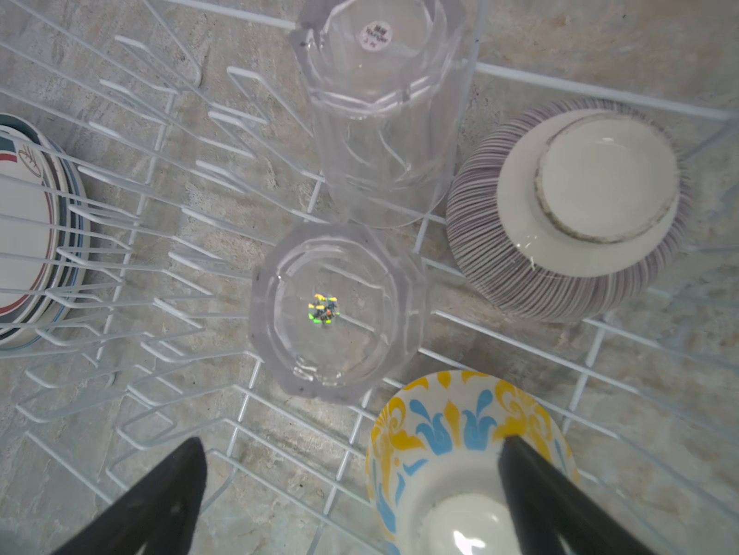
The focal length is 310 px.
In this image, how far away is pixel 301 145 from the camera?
9.66 inches

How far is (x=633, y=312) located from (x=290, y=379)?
207 mm

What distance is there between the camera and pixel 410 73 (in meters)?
0.116

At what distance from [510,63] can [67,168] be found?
1.219 ft

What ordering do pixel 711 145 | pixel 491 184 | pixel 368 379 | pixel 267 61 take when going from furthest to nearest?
pixel 267 61
pixel 711 145
pixel 491 184
pixel 368 379

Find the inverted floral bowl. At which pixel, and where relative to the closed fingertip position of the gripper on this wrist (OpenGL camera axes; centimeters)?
(433, 433), offset (3.8, -2.3, -6.4)

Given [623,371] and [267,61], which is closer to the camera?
[623,371]

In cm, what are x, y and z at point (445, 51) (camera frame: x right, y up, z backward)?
(2.7, 7.7, -11.5)

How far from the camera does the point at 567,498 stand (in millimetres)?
70

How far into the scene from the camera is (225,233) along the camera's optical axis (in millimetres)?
258

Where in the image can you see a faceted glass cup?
(336, 308)

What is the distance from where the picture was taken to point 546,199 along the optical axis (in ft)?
0.429

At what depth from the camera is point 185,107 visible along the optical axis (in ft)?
0.883

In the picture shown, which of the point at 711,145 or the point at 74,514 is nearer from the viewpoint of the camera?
the point at 711,145

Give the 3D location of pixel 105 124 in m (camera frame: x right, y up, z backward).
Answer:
(-0.257, 0.139, -0.288)

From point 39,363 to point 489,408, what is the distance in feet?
1.388

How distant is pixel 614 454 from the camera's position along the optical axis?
0.198 m

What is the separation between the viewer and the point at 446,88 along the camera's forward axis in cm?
12.0

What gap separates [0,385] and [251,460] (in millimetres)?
308
